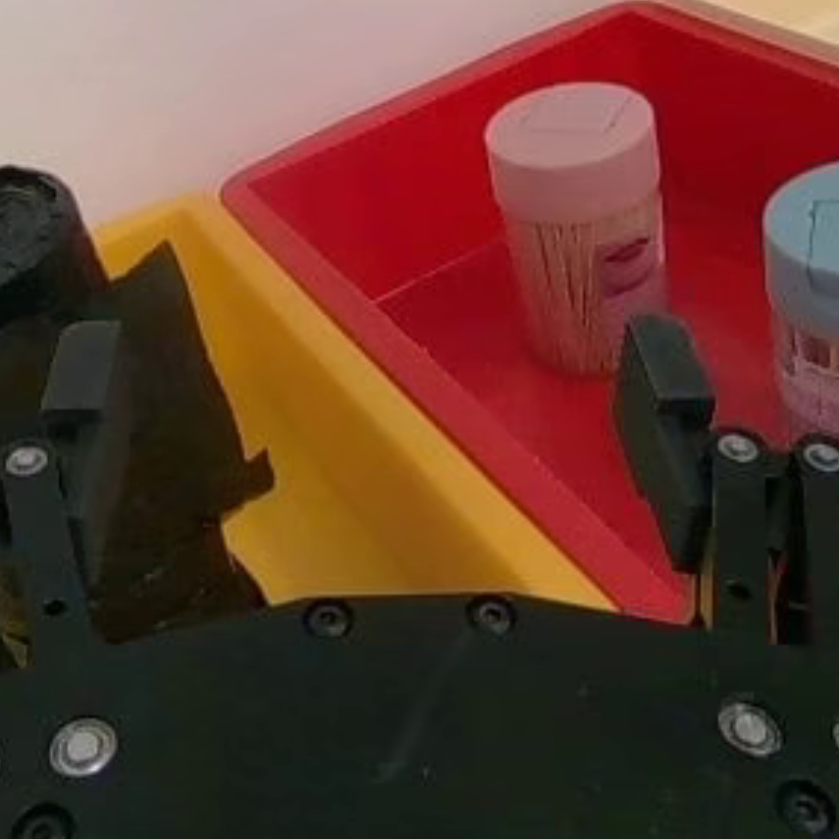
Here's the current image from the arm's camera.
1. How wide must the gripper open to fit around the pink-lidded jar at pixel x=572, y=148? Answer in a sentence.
I'd say 4.8 centimeters.
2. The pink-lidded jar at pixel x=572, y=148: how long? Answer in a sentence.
It measures roughly 9.5 centimeters.
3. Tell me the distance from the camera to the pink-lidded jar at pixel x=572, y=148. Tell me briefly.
Depth: 35.2 centimeters.
